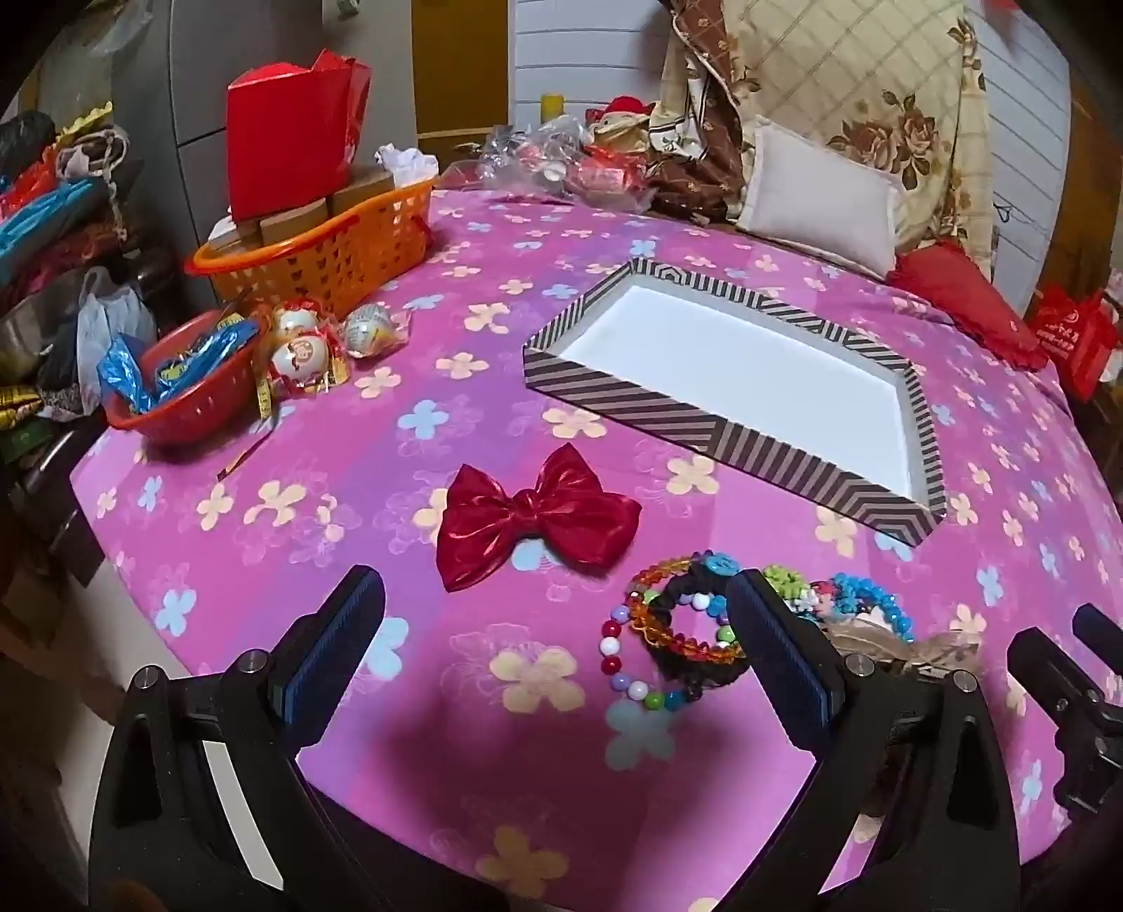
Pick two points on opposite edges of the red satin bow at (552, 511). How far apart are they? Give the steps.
Actual size: about 10.5 cm
Endpoints: (441, 526), (634, 501)
Size in the image = sqrt((634 - 441)^2 + (526 - 501)^2) = 195 px
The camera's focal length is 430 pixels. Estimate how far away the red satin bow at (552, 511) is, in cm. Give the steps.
Distance from the camera = focal length * actual size / size in the image = 430 * 10.5 / 195 = 23.2 cm
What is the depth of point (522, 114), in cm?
97.1
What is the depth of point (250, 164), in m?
0.264
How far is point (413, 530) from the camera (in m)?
0.241
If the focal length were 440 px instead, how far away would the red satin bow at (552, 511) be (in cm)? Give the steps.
Distance from the camera = focal length * actual size / size in the image = 440 * 10.5 / 195 = 23.7 cm
